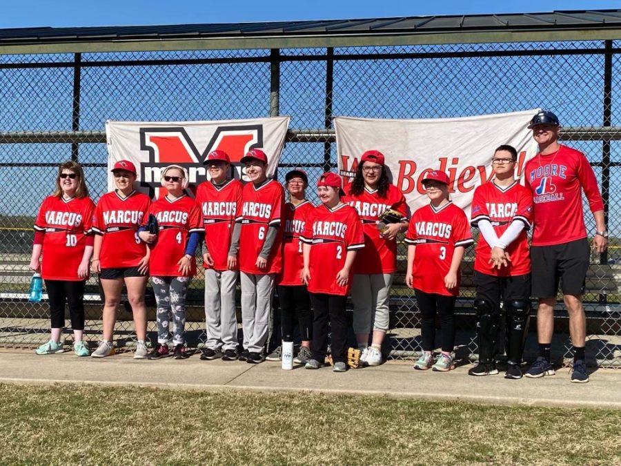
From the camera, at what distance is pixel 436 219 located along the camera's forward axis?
4758mm

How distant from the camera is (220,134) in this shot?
568 centimetres

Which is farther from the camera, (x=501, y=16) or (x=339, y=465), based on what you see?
(x=501, y=16)

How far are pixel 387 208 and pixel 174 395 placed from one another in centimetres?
238

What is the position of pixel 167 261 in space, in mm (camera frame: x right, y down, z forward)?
(-1302, 263, 5082)

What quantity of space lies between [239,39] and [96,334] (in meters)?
3.83

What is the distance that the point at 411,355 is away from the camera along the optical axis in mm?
5258

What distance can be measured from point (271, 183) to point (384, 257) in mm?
1217

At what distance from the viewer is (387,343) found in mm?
6223

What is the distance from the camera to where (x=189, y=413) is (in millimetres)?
3662

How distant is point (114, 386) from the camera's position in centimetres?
427

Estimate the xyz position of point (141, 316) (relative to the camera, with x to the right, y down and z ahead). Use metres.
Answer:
(-1.60, 0.79, 5.27)

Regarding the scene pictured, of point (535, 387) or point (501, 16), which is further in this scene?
point (501, 16)

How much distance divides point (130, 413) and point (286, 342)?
5.12ft

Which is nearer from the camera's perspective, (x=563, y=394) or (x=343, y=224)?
(x=563, y=394)

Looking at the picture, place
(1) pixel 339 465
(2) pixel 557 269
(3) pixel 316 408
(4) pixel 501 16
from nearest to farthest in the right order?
(1) pixel 339 465, (3) pixel 316 408, (2) pixel 557 269, (4) pixel 501 16

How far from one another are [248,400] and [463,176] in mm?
2962

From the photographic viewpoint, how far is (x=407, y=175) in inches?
216

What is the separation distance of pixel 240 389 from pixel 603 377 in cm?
294

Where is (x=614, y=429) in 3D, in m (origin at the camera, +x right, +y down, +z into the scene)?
(1.81, 1.17, 3.34)

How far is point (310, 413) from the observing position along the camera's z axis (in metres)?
3.62

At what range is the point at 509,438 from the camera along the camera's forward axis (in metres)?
3.18

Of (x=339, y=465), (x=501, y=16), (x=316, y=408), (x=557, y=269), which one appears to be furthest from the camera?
(x=501, y=16)
